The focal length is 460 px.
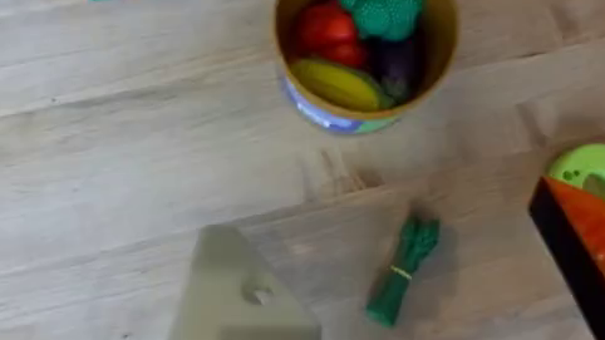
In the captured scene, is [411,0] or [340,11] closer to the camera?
[411,0]

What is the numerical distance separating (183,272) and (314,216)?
130 millimetres

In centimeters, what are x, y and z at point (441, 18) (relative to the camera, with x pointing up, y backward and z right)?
(12.5, -38.0, 11.5)

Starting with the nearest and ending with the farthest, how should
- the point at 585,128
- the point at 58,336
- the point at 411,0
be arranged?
the point at 411,0 → the point at 58,336 → the point at 585,128

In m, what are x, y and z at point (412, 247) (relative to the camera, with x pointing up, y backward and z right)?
(-0.071, -0.411, 0.100)

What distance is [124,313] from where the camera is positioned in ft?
1.328

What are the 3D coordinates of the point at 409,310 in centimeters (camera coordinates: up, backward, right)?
(-12.8, -40.7, 9.8)

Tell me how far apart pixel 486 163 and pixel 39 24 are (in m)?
0.464

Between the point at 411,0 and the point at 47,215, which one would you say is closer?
the point at 411,0

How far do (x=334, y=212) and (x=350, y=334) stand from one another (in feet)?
0.366

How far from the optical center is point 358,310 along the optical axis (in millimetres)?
407

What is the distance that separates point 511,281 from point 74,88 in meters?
0.456

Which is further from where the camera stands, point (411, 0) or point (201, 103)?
point (201, 103)

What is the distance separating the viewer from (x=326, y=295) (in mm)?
410

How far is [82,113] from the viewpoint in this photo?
45.1 cm

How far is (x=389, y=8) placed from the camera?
36.3 cm

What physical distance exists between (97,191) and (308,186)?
0.196m

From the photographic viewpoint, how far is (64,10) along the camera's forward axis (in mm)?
477

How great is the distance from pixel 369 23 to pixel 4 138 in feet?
1.163

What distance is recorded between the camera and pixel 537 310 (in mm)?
409

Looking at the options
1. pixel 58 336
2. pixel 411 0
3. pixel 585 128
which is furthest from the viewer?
pixel 585 128

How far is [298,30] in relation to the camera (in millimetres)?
415

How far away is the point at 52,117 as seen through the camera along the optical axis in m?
0.450
